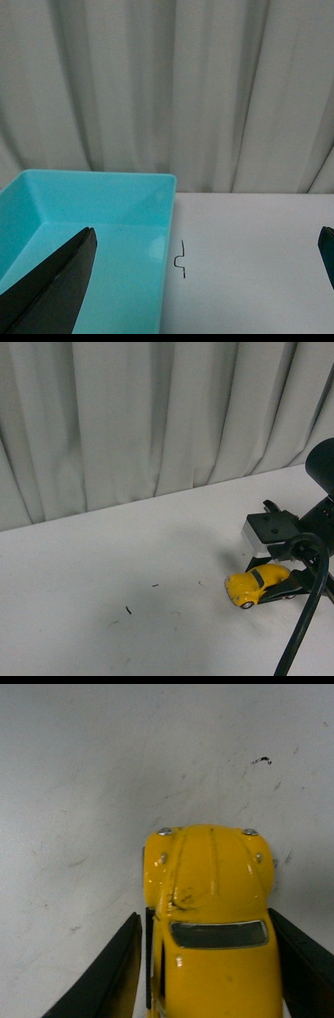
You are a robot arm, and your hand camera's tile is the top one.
Depth to the turquoise bin at (60, 236), please. Tell me briefly.
=> The depth is 45.4 cm.
Estimate the camera's range to the spot at pixel (204, 221). Tell me briefly.
=> Close to 48.4 cm.
how far away is the spot at pixel (41, 296) from the camera in this shot
Tell me briefly.
=> Depth: 6.8 cm.
Tell me if the spot at pixel (319, 62) is nearer to the camera than 17 cm.
=> No
